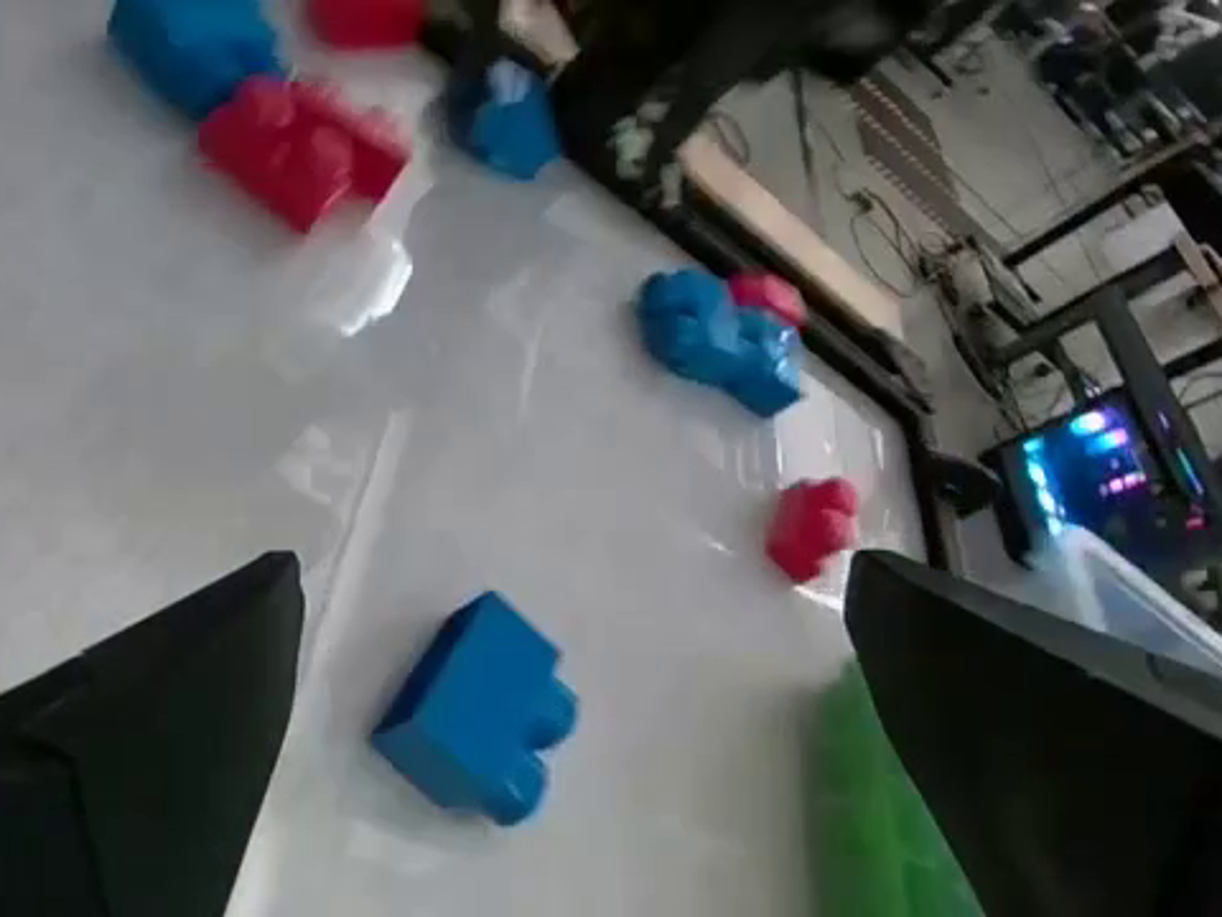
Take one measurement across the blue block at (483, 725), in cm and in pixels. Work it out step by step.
Physical size ≈ 7.0 cm
Opposite edges: (431, 799), (545, 640)
Size in pixels = sqrt((545 - 431)^2 + (799 - 640)^2) = 196 px
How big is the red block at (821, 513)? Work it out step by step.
Physical size ≈ 6.5 cm
Opposite edges: (772, 560), (852, 485)
Size in pixels = sqrt((852 - 772)^2 + (560 - 485)^2) = 110 px
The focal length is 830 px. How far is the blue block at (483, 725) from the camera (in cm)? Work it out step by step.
Depth = focal length * physical size / size in pixels = 830 * 7.0 / 196 = 29.6 cm
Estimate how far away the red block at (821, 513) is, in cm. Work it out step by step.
Depth = focal length * physical size / size in pixels = 830 * 6.5 / 110 = 49.0 cm
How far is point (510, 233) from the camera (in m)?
0.488
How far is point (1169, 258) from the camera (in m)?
3.175
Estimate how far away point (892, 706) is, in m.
0.095
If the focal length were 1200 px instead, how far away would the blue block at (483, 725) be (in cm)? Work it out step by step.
Depth = focal length * physical size / size in pixels = 1200 * 7.0 / 196 = 42.9 cm
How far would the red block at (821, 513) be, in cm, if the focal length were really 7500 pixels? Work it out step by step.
Depth = focal length * physical size / size in pixels = 7500 * 6.5 / 110 = 443.2 cm
